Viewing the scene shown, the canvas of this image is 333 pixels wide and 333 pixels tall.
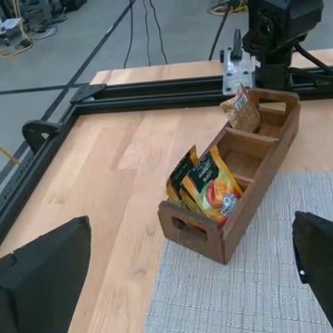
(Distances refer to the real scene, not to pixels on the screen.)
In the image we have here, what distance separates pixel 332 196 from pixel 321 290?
300 millimetres

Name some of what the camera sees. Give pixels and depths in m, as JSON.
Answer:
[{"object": "wooden tray", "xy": [264, 174], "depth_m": 0.349}]

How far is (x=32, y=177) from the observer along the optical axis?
456mm

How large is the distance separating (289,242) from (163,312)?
0.149m

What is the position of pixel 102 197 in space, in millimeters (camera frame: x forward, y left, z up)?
(417, 90, -43)

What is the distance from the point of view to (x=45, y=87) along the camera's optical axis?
2.718 m

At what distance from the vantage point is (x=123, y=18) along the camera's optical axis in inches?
148.21

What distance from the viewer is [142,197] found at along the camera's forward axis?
0.404 m

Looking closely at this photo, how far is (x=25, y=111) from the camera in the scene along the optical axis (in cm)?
246.3

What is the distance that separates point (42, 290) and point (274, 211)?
322 mm

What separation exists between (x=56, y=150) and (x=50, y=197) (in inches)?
4.22

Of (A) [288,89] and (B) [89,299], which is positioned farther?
(A) [288,89]

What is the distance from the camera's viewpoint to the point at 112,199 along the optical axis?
1.345ft

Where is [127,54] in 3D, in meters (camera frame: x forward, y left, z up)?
(2.901, 0.373, 1.087)

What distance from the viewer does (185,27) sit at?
3175mm

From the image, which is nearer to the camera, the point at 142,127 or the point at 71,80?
the point at 142,127

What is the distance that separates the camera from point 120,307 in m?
0.299

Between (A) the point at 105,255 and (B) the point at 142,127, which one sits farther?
(B) the point at 142,127
